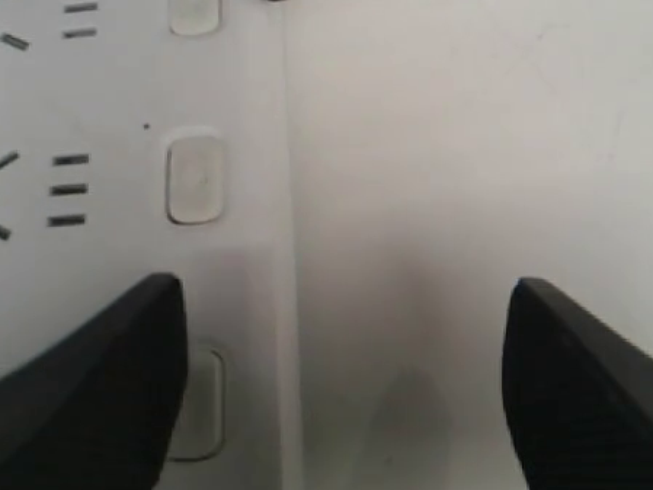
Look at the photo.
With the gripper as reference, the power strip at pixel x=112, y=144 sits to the left.
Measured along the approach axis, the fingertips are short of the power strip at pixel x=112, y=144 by 3.9 centimetres.
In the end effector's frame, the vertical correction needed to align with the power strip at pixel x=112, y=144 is 2.6 centimetres up.
